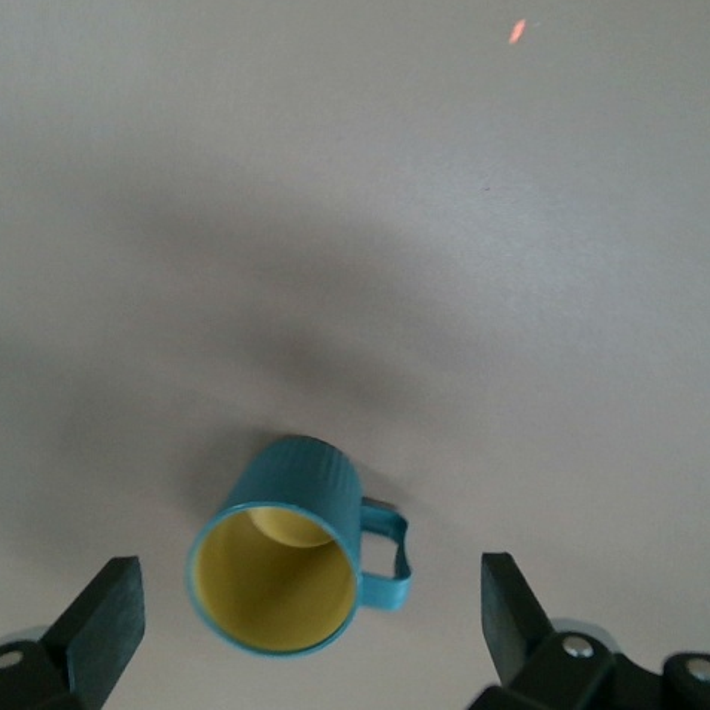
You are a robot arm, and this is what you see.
Right or left: which way to slide the gripper toward the teal-green cup at pixel (x=292, y=549)?
Answer: Left.
By how much should the gripper move forward to bring its tips level with the teal-green cup at pixel (x=292, y=549)?
Answer: 18.4 cm.
